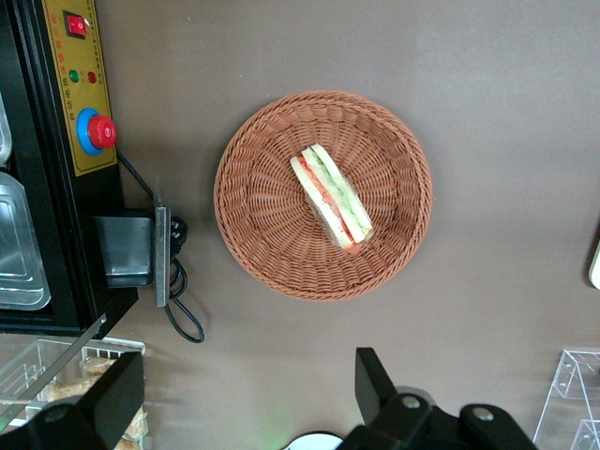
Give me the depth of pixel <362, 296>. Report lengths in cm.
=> 59.2 centimetres from the camera.
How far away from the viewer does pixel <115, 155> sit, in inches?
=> Around 20.3 inches.
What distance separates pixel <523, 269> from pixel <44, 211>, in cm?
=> I get 66.1 centimetres.
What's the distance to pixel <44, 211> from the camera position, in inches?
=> Somewhere near 16.3 inches.
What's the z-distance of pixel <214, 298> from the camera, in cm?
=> 60.8 centimetres or so.
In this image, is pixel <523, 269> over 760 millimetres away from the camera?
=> no
